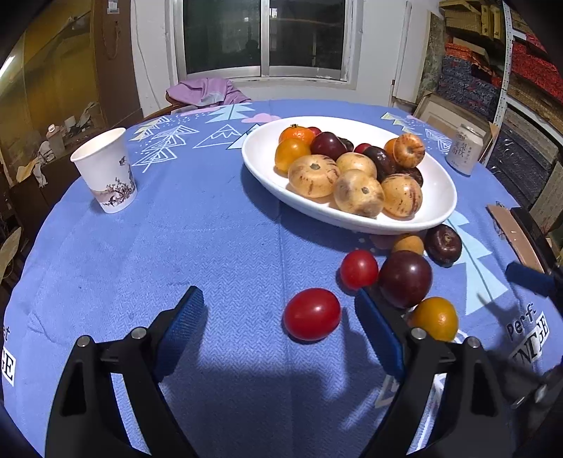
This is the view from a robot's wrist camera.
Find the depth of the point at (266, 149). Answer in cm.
It's roughly 25.0 cm from the lens.
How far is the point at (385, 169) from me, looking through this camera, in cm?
It's 20.1 cm away.
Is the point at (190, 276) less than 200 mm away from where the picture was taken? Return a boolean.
true
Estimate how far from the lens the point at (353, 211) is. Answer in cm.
It's 16.4 cm away.
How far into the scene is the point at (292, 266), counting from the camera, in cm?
Close to 15.9 cm.
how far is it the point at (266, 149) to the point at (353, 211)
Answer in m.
I'd say 0.142 m.
